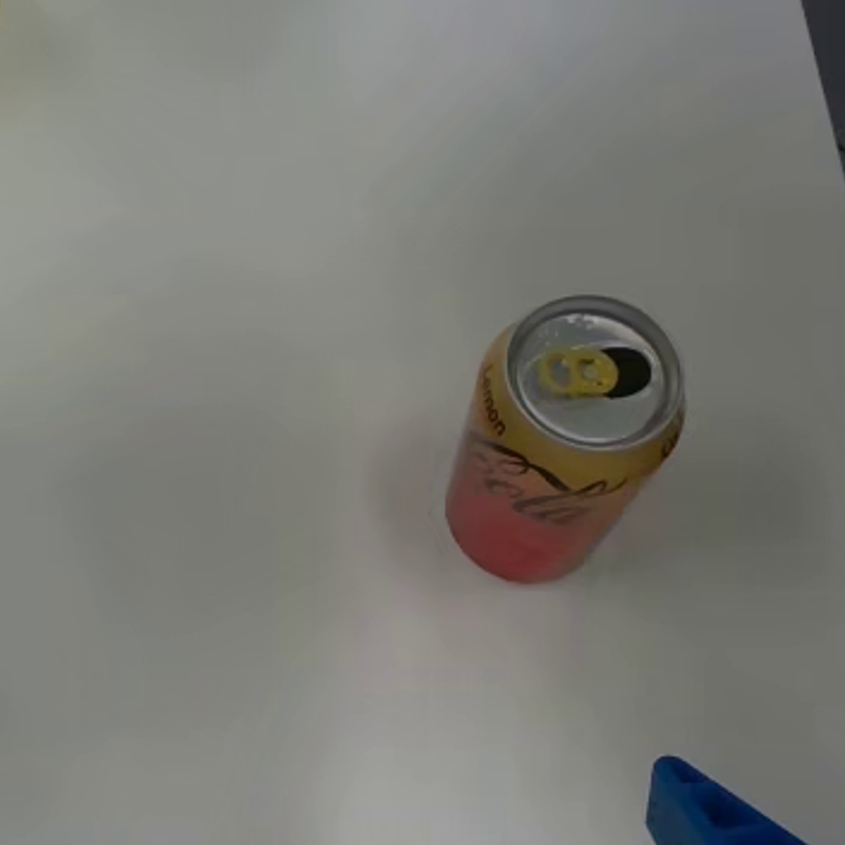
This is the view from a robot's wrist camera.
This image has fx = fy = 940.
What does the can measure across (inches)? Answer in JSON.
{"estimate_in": 2.4}

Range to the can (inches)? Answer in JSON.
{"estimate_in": 11.1}

